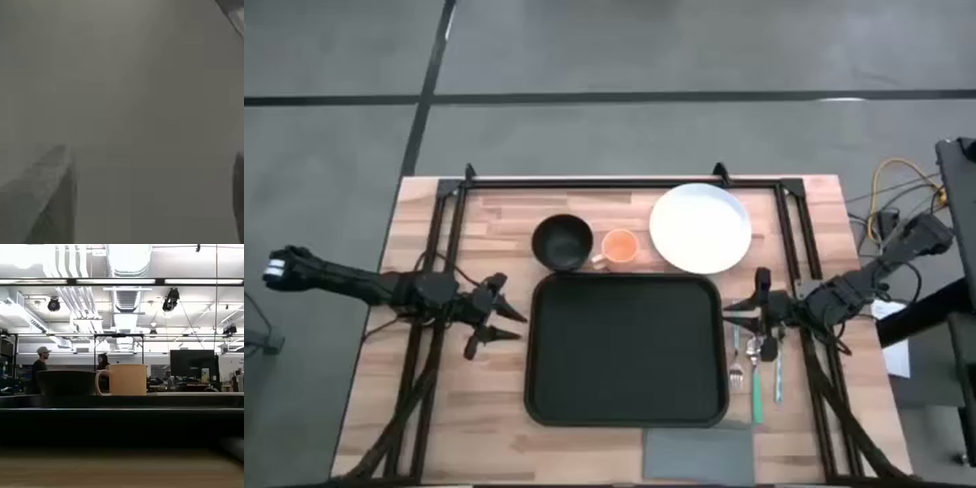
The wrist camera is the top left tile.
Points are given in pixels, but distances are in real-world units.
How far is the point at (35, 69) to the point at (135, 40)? 72 millimetres
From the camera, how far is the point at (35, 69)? 278 millimetres
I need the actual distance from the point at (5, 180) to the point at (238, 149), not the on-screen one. 123 millimetres
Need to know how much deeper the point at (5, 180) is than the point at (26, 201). 148 millimetres
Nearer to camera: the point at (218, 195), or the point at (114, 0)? The point at (218, 195)
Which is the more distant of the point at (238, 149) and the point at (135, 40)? The point at (135, 40)
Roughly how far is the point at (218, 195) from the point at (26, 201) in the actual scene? 180 millimetres
